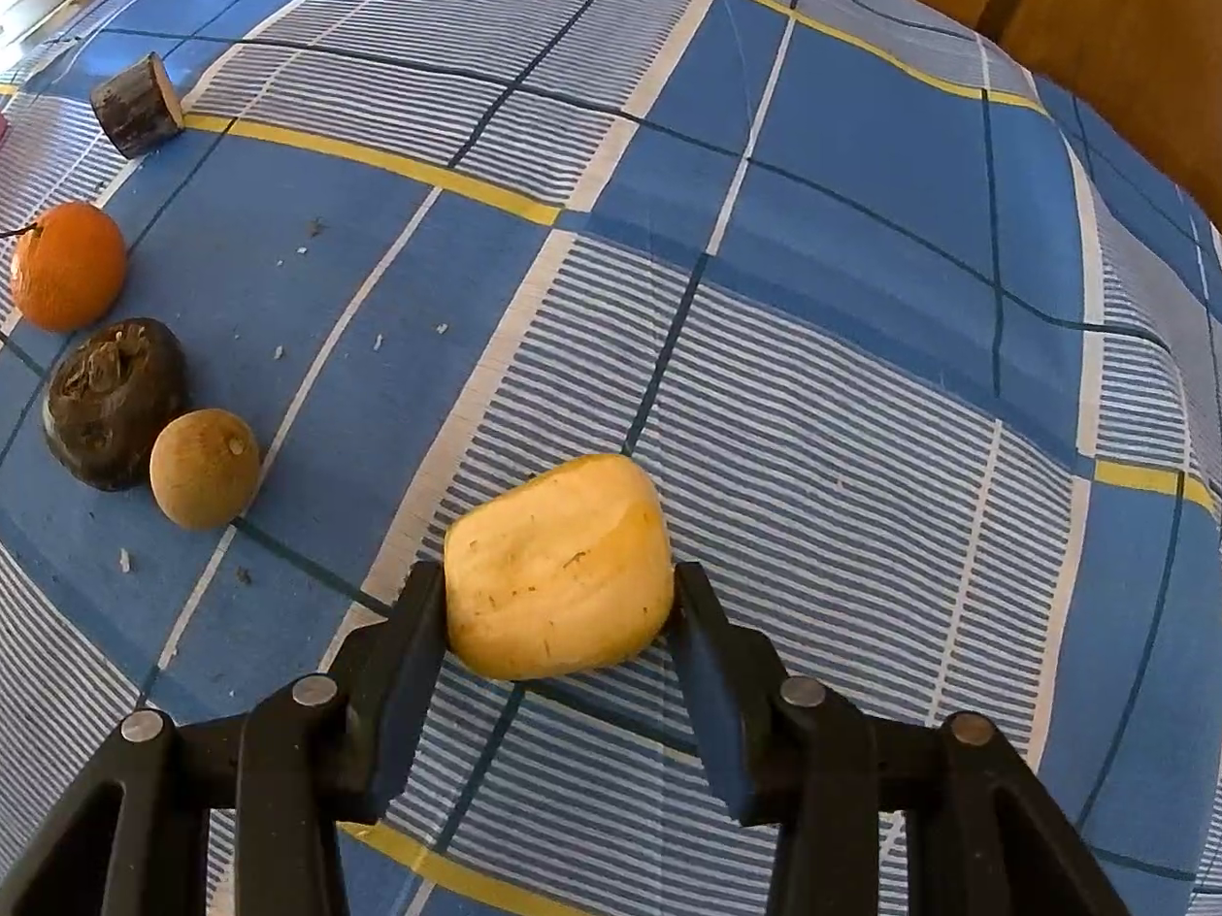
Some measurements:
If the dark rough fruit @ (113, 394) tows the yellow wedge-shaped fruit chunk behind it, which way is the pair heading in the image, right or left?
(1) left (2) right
(1) left
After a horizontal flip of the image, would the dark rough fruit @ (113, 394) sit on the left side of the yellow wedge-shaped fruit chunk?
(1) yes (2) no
(2) no
